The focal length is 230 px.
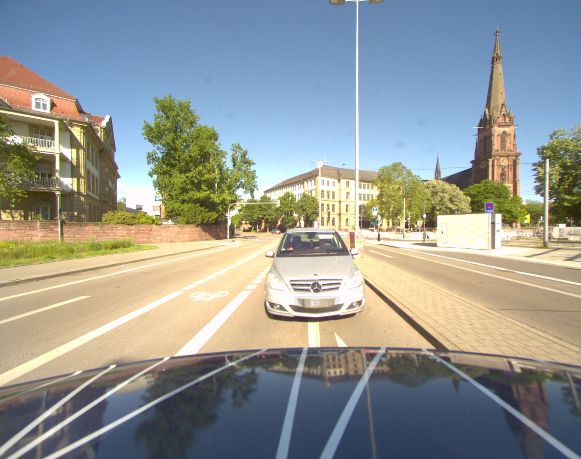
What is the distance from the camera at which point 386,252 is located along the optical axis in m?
16.3

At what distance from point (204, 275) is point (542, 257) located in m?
19.0

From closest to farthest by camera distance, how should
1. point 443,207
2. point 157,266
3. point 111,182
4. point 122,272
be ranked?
point 122,272 → point 157,266 → point 111,182 → point 443,207

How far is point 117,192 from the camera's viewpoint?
210 ft

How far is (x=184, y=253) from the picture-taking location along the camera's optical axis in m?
18.1

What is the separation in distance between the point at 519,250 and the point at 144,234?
3477cm

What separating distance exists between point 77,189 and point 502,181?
107 m

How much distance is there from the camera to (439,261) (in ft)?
38.4

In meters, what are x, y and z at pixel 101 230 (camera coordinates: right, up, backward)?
(-17.97, -0.07, -23.52)

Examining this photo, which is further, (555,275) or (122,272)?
(122,272)

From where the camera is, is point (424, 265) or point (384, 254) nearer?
point (424, 265)

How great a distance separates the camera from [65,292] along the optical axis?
24.3 ft

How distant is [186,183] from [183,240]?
26.5 ft

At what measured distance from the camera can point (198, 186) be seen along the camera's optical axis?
110ft

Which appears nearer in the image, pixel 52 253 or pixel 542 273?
pixel 542 273

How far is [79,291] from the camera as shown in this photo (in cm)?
740

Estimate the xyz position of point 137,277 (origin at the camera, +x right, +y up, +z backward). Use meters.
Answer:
(-5.88, -1.87, -9.39)

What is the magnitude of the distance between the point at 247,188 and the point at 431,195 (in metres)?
58.4

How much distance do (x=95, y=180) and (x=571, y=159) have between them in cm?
7922

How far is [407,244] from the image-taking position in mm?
22805

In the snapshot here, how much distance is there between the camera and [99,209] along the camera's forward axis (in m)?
40.9

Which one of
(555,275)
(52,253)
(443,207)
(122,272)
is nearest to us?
(555,275)

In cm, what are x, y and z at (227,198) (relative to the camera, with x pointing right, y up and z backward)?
(-860, 432, -3273)
